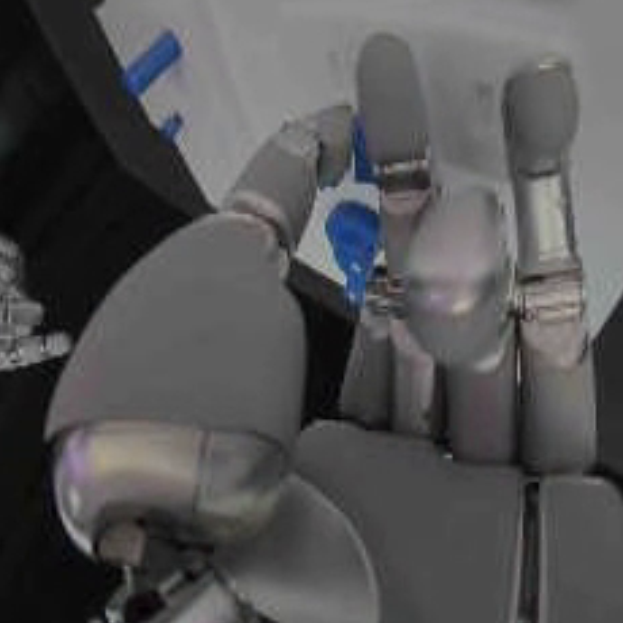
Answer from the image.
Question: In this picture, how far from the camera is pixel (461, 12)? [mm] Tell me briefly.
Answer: In camera coordinates, pixel (461, 12) has a depth of 92 millimetres.

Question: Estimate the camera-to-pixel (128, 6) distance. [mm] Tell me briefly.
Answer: The camera sees pixel (128, 6) at a depth of 192 millimetres.

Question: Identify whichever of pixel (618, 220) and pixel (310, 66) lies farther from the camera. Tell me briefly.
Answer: Of pixel (618, 220) and pixel (310, 66), the one sitting further away is pixel (310, 66).

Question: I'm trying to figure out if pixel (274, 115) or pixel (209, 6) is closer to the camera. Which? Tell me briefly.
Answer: Of the two, pixel (274, 115) and pixel (209, 6), the one nearest the camera is pixel (209, 6).

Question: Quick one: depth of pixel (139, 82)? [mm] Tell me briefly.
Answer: Pixel (139, 82) has a depth from the camera of 175 millimetres.

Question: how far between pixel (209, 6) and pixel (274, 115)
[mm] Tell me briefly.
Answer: Straight-line distance, pixel (209, 6) to pixel (274, 115): 59 millimetres.

